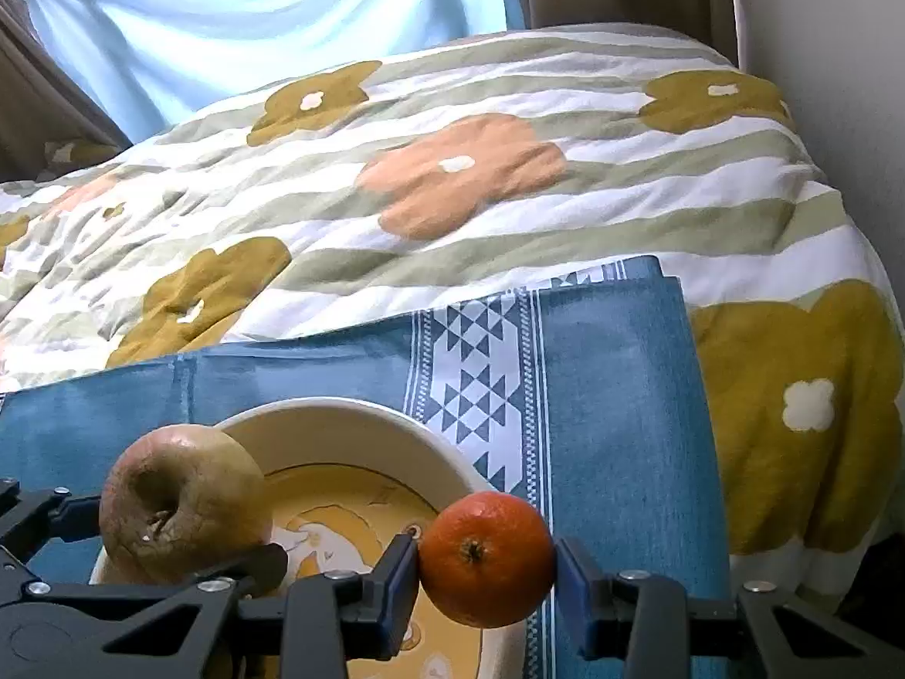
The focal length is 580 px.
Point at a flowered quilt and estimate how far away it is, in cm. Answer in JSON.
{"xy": [364, 191], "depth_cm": 75.0}
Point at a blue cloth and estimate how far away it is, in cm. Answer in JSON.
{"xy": [163, 27], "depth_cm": 113.3}
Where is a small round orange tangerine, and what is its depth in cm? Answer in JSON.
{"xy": [489, 553], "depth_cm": 12.9}
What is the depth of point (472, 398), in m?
0.284
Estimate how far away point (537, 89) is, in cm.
83.0
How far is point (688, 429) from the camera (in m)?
0.238
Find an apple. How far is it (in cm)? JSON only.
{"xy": [184, 497], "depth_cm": 20.0}
